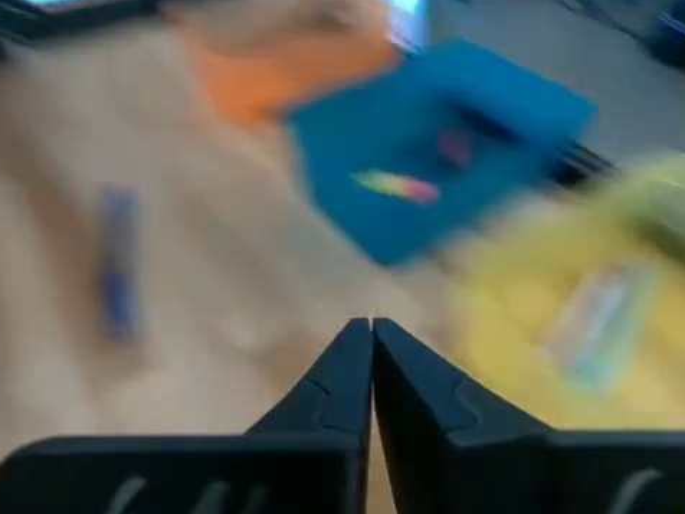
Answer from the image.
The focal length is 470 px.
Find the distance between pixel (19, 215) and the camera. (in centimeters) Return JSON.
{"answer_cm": 33.4}
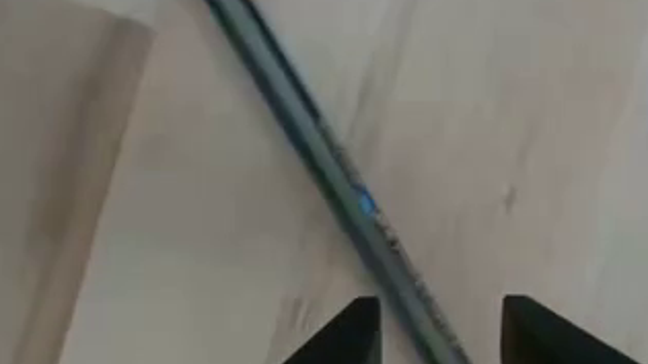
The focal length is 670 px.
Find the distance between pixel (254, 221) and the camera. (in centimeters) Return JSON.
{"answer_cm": 12.3}
